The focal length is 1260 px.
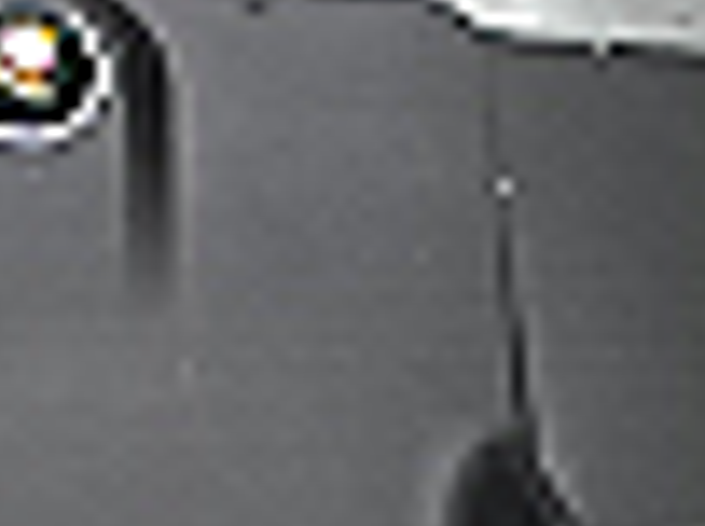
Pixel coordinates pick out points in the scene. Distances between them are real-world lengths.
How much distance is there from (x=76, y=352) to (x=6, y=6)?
125 mm

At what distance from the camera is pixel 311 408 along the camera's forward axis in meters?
0.441

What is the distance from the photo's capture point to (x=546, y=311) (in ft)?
1.665

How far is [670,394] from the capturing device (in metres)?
0.502

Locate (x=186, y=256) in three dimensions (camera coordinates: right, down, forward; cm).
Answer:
(-5.7, -0.2, 45.8)

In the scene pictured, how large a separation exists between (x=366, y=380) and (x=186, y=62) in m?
0.140

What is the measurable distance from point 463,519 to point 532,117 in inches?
8.02

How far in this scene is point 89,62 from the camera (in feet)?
1.518

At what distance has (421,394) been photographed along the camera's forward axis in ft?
1.469

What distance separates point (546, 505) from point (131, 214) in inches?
7.03

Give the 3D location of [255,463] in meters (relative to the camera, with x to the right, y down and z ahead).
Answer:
(-0.032, 0.069, 0.432)

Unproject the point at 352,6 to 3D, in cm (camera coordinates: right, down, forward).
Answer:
(0.2, -10.1, 51.0)

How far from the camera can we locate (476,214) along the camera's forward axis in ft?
1.579

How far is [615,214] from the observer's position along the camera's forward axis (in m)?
0.541

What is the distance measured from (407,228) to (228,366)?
86 mm

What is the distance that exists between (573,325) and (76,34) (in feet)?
0.718

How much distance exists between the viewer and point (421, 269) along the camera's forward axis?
0.468 m

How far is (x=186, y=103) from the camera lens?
1.575 feet
